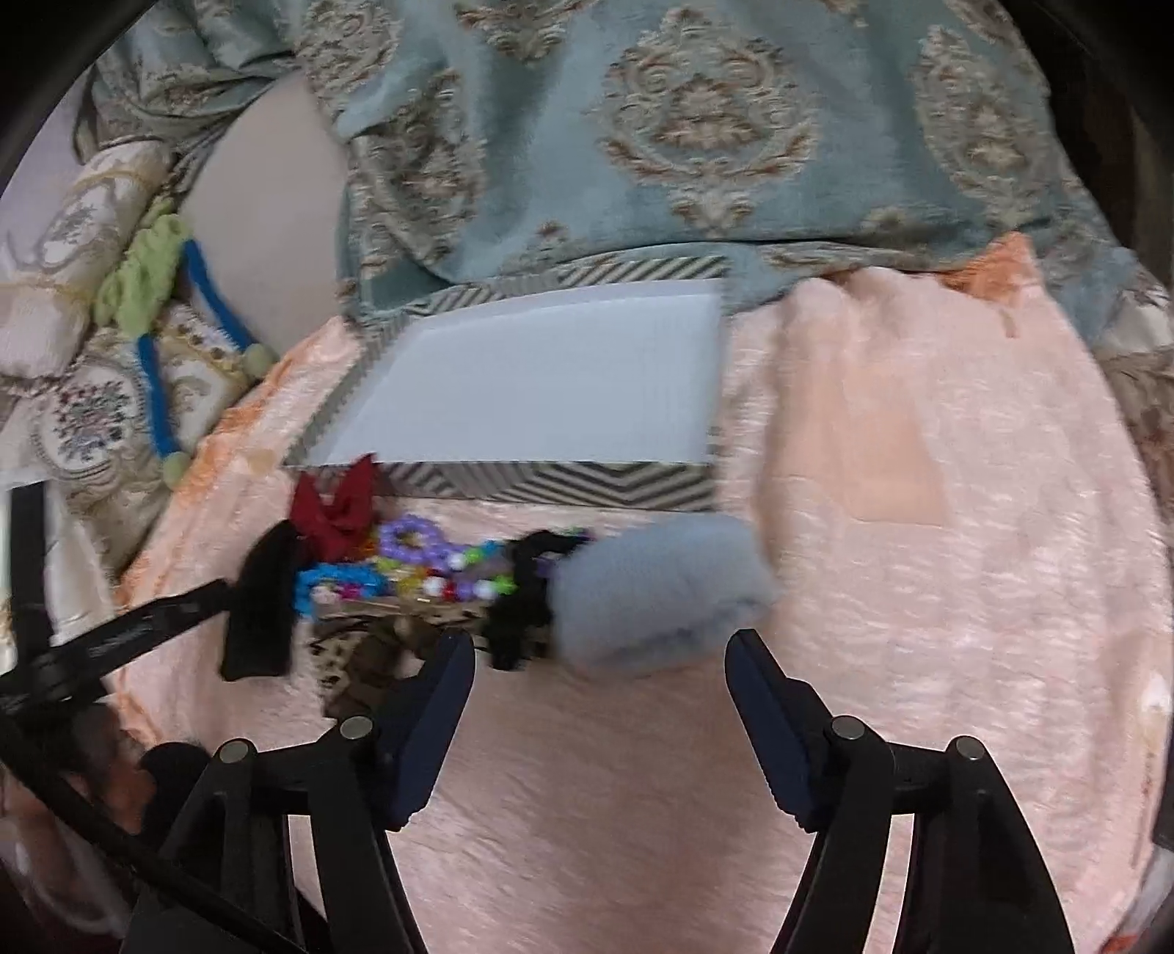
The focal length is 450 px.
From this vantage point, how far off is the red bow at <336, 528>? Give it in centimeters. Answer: The red bow at <336, 528> sits about 24.2 centimeters away.
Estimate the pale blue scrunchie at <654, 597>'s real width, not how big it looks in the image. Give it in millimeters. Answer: Best guess: 78 millimeters.
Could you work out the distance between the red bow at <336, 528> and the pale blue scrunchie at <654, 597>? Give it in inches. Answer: Straight line: 7.8 inches.
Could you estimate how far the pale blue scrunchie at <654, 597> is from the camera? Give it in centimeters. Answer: The camera is 15.0 centimeters from the pale blue scrunchie at <654, 597>.
